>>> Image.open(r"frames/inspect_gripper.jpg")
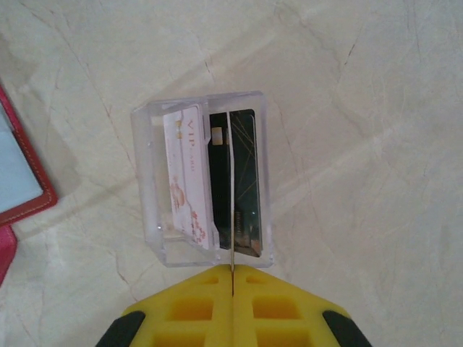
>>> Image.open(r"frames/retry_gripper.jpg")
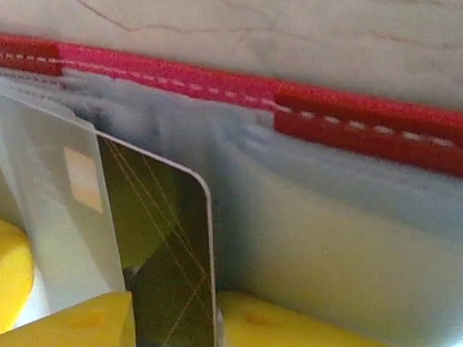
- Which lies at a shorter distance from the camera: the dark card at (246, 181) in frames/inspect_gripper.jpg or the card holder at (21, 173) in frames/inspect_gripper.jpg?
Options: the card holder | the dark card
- the dark card
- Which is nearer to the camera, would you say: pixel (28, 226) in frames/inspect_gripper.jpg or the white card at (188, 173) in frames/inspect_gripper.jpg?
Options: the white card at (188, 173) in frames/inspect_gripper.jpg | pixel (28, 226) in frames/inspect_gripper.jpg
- the white card at (188, 173) in frames/inspect_gripper.jpg
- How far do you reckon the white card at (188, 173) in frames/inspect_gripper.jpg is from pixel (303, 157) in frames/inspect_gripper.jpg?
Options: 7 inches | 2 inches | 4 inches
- 4 inches
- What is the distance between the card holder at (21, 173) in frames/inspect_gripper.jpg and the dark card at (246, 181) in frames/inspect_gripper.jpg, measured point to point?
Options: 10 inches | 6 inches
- 6 inches
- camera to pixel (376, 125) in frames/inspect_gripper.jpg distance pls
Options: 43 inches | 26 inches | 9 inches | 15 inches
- 9 inches
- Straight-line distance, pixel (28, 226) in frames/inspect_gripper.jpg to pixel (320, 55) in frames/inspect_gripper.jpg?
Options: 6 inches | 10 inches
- 10 inches
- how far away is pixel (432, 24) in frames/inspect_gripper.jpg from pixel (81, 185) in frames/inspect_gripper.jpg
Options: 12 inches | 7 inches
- 12 inches
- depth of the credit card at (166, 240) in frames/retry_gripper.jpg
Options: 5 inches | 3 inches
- 3 inches
